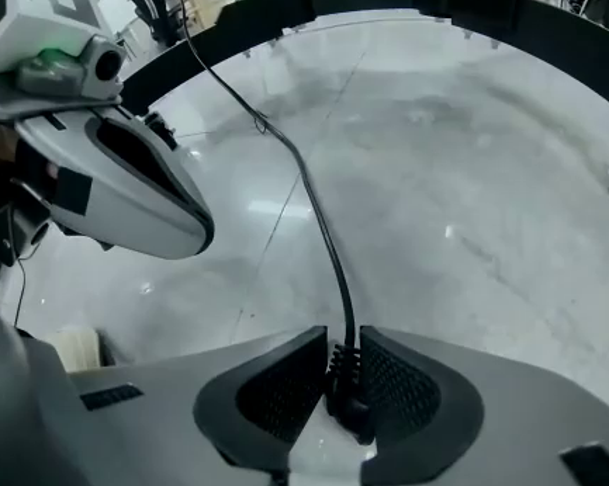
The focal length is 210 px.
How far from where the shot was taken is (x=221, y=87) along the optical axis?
36.4 cm

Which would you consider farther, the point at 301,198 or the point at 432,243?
the point at 301,198

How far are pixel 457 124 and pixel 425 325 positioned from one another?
182 millimetres

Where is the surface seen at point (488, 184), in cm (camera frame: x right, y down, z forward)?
(13.3, -4.1, 11.6)

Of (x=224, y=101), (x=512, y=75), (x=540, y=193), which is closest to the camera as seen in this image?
(x=540, y=193)

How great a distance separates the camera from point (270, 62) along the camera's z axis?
365 mm

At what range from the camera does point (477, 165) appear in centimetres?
12.6

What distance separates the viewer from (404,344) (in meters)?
0.080

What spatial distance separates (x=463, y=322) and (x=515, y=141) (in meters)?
0.174

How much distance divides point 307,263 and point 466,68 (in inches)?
13.64

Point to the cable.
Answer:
(314, 198)

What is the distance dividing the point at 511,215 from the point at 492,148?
0.071 meters

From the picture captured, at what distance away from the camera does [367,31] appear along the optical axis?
35.2 cm

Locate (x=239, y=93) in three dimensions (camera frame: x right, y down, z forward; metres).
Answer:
(-0.119, -0.247, 0.313)

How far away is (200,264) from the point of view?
16.7cm

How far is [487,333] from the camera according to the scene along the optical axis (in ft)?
0.278

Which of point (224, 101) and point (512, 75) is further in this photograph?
point (224, 101)

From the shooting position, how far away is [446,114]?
0.159 m
